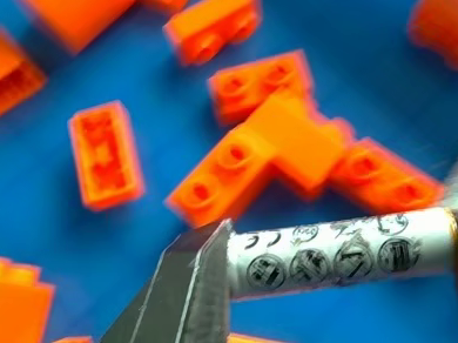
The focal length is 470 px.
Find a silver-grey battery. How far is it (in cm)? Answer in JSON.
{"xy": [409, 244], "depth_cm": 9.8}
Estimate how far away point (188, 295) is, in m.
0.07
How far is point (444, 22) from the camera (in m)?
0.16
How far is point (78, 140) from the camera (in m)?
0.15
